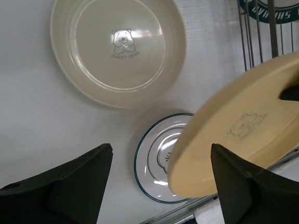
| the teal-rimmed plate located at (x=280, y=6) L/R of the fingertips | right |
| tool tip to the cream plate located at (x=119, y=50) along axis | 19.9 centimetres |
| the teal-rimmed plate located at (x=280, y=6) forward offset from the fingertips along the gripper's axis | 27.1 centimetres |
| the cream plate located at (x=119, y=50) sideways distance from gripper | 6.6 centimetres to the left |
